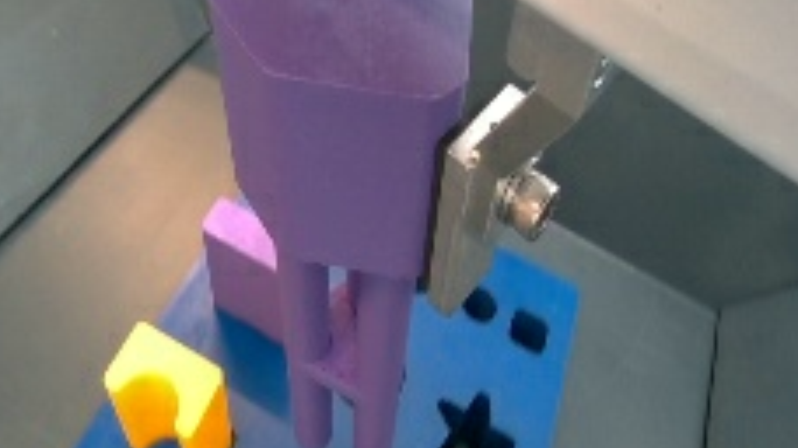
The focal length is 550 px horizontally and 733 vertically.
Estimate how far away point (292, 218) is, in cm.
13.8
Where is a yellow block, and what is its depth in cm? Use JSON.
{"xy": [159, 390], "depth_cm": 26.1}
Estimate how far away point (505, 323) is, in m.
0.342
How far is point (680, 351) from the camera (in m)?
0.407
